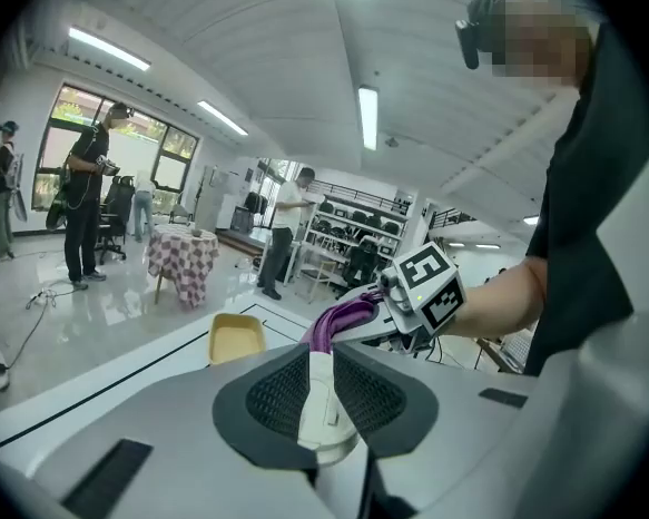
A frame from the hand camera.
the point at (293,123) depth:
2.86 meters.
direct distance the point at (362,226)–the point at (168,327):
3.45 meters.
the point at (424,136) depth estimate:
2.11 meters.
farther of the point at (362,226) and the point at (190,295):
The point at (362,226).
